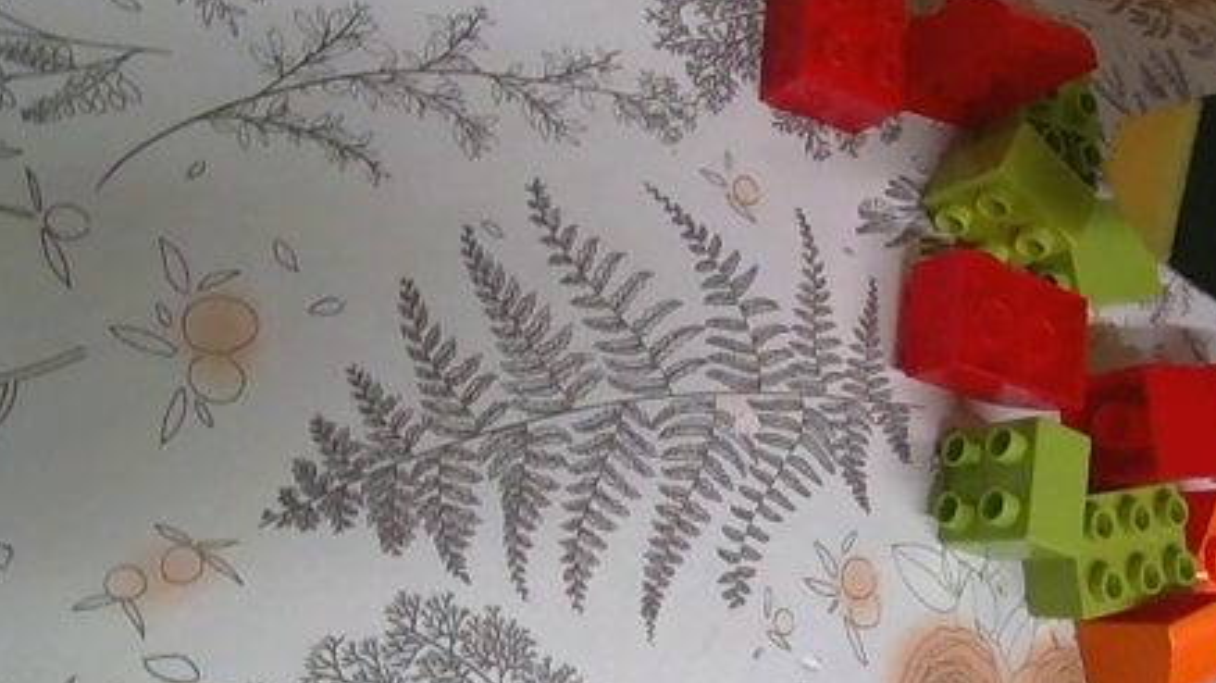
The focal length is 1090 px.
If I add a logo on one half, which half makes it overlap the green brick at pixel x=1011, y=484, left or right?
right
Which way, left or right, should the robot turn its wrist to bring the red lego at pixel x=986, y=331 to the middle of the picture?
right
